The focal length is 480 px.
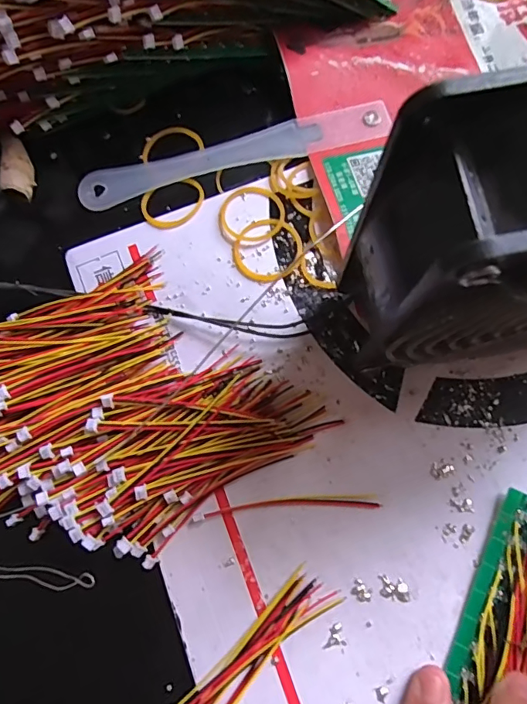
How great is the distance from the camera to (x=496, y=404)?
201mm

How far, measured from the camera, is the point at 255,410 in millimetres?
198

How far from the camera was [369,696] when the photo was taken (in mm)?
174

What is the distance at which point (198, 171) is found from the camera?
0.24m

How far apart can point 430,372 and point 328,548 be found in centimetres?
8.3

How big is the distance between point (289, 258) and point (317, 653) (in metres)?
0.16

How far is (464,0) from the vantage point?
0.25m

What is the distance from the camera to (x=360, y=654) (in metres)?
0.18

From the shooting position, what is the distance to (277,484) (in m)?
0.19

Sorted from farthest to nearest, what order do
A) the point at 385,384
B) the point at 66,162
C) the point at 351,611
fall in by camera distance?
the point at 66,162 → the point at 385,384 → the point at 351,611

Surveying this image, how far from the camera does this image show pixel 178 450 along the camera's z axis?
0.619ft

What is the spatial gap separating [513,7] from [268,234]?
0.18 m

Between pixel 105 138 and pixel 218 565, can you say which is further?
pixel 105 138

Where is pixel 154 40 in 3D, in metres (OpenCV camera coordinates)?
(-0.048, -0.138, 0.215)

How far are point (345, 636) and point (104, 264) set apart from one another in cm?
18.4

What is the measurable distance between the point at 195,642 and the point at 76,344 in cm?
12.5

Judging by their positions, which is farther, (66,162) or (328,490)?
(66,162)

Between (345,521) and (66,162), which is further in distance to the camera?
(66,162)

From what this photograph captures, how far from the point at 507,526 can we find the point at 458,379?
5.9cm

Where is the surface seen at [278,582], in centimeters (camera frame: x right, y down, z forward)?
(0.6, 8.8, 18.5)

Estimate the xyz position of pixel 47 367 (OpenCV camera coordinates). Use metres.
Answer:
(-0.089, 0.006, 0.200)

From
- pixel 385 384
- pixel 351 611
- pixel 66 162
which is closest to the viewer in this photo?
pixel 351 611

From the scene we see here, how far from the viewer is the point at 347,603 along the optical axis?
0.18 meters
